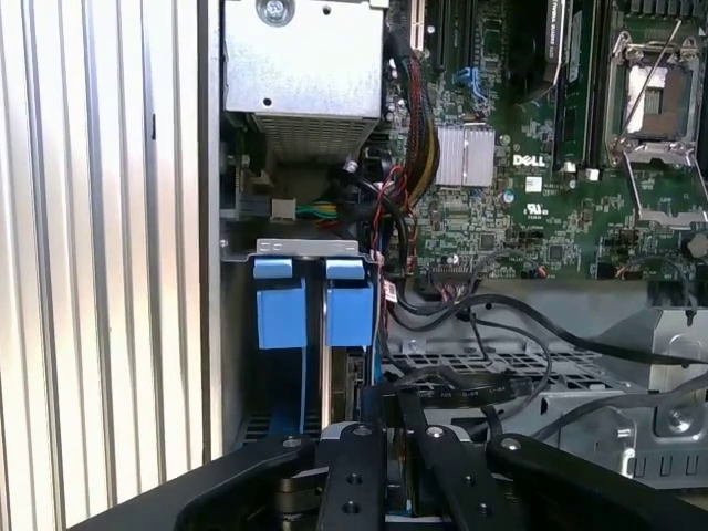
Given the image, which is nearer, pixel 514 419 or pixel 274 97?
pixel 274 97

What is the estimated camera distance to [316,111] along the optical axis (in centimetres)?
17.6

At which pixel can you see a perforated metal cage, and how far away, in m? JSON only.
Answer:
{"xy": [520, 371], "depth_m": 0.309}

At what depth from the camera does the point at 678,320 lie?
0.919 ft

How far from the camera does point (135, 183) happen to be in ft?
1.054

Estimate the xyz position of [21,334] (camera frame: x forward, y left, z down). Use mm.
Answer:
(319, 245, 47)

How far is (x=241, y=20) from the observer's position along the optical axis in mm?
168

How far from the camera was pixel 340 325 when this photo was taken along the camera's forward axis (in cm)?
19.4

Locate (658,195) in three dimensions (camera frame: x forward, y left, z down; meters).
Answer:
(0.357, -0.252, -0.063)

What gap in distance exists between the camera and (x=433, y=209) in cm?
33.3

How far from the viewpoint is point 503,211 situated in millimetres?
341

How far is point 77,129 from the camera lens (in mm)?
312

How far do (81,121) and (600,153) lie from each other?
0.386 meters

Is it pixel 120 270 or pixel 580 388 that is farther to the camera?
pixel 120 270

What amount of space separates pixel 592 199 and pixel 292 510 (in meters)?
0.342

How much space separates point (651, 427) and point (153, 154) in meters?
0.393

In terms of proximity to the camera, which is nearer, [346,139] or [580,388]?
[346,139]

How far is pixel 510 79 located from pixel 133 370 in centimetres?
35.1
